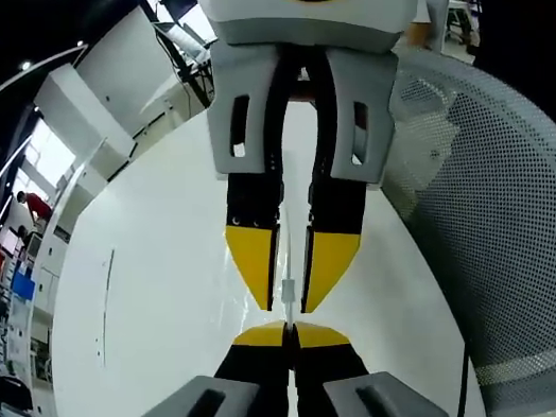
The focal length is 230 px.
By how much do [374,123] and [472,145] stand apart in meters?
0.161

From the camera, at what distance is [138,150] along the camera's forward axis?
3.591 meters

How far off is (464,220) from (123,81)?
5250 mm

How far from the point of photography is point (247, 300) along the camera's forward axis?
0.253 metres

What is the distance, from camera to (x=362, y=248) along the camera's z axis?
234 millimetres

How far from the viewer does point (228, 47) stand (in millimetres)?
80

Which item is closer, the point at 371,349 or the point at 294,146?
the point at 371,349

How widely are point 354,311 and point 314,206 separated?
0.153 metres

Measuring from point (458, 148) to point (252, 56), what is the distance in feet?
0.707

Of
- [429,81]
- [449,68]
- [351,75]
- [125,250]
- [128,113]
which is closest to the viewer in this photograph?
[351,75]

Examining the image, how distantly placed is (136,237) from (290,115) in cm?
44.2

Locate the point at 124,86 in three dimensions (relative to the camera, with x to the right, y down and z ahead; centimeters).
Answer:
(-317.6, -253.4, 330.4)

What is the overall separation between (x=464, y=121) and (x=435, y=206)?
0.347 feet

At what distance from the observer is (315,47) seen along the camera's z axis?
0.267 feet

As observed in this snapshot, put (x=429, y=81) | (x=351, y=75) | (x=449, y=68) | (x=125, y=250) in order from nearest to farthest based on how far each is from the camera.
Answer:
(x=351, y=75) → (x=449, y=68) → (x=429, y=81) → (x=125, y=250)

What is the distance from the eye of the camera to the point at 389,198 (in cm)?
28.6

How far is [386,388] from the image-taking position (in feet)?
0.144

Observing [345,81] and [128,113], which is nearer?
[345,81]

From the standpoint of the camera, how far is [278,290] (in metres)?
0.247

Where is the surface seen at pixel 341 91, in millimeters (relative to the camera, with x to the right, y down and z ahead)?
(27, -51, 86)

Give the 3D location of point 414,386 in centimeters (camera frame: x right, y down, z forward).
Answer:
(12.5, 16.4, 12.8)

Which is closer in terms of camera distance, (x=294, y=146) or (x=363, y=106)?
(x=363, y=106)

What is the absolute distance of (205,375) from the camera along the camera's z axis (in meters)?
0.211
